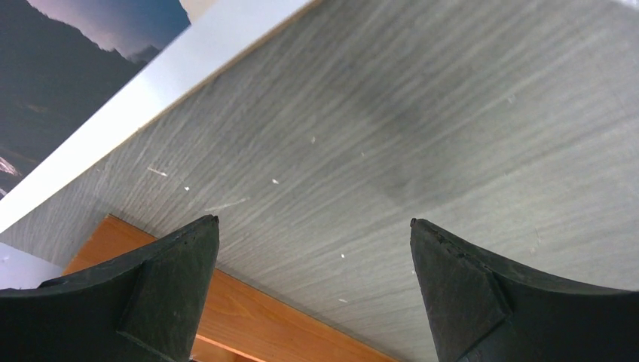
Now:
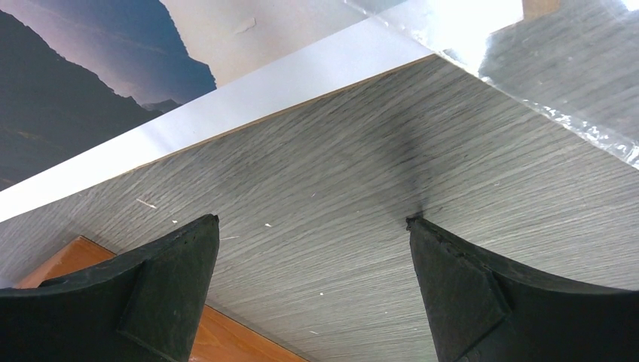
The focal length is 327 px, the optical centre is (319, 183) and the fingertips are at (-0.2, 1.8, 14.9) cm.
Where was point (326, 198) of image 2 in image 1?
[328, 142]
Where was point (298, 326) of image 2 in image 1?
[326, 294]
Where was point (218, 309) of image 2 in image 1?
[246, 282]
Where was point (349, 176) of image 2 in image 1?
[345, 112]
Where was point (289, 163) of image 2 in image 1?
[282, 106]
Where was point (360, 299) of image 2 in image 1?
[383, 259]
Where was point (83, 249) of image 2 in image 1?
[113, 227]
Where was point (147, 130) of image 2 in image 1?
[136, 85]
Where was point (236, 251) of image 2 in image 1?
[250, 215]
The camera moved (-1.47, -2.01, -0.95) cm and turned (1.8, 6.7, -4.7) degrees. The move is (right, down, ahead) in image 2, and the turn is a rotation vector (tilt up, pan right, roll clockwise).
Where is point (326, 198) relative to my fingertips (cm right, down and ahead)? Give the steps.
Same point in image 1: (328, 142)
Lens distortion: small
Without the rotation = (328, 142) rotated by (-1.8, -6.7, 4.7) degrees = (293, 152)
Disparity in y = 152 - 198 = -46 px
Pixels from centre = 152 - 183 = -31 px
Depth = (focal length × move down - pixels from centre × move ahead) / disparity = (327 × (-2.01) - (-31) × (-0.95)) / (-46) = (-657.27 - 29.45) / (-46) = -686.72 / (-46) = 14.9 cm
Right of the camera = (x - centre x) × depth / focal length = (326 - 319) × 14.9 / 327 = 0.3 cm
Down from the camera = (y - centre y) × depth / focal length = (198 - 183) × 14.9 / 327 = 0.7 cm
Offset = (right, down, depth) - fingertips = (0.3, 0.7, 14.9) - (-0.2, 1.8, 14.9) = (0.5, -1.1, 0.0) cm
Between the fingers? maybe
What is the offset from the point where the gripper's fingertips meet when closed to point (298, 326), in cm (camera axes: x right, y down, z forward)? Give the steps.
Same point in image 1: (326, 294)
Lens distortion: small
Without the rotation = (326, 294) rotated by (-1.8, -6.7, 4.7) degrees = (278, 305)
Disparity in y = 305 - 326 = -21 px
Pixels from centre = 305 - 183 = 122 px
Depth = (focal length × move down - pixels from centre × move ahead) / disparity = (327 × (-2.01) - 122 × (-0.95)) / (-21) = (-657.27 - (-115.9)) / (-21) = -541.37 / (-21) = 25.8 cm
Right of the camera = (x - centre x) × depth / focal length = (298 - 319) × 25.8 / 327 = -1.7 cm
Down from the camera = (y - centre y) × depth / focal length = (326 - 183) × 25.8 / 327 = 11.3 cm
Offset = (right, down, depth) - fingertips = (-1.7, 11.3, 25.8) - (-0.2, 1.8, 14.9) = (-1.5, 9.5, 10.9) cm
Between the fingers? no
